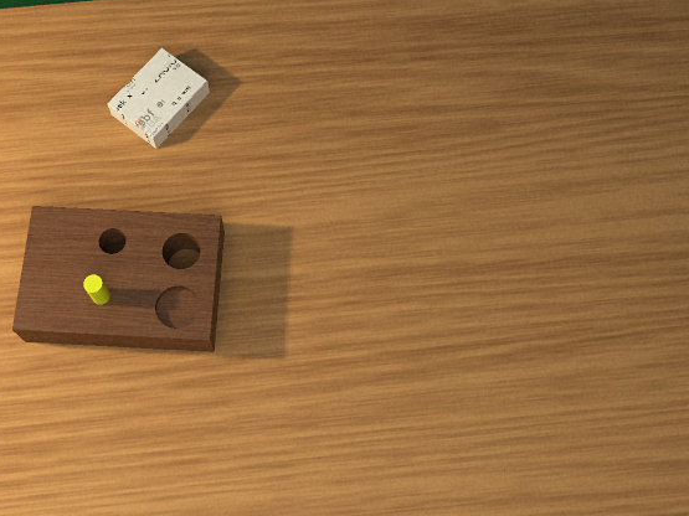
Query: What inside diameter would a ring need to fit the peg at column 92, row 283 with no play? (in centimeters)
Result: 2 cm
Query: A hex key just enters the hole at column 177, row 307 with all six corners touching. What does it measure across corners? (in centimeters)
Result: 5 cm
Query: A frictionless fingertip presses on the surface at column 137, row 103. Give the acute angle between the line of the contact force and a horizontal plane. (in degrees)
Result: 90 deg
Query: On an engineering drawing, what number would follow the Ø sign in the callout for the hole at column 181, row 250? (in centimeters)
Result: 4 cm
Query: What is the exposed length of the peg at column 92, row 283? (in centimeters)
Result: 4 cm
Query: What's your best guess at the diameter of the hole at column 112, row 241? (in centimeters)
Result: 3 cm
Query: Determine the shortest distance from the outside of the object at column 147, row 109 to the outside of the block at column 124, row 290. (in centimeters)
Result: 10 cm
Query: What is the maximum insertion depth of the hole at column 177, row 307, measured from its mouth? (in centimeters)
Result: 1 cm
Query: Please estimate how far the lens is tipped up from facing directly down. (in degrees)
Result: 19 deg
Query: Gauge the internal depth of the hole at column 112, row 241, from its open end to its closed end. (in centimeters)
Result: 4 cm
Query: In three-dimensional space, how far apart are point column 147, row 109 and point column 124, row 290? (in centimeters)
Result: 23 cm
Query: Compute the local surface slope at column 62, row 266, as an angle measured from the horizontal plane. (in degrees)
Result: 0 deg
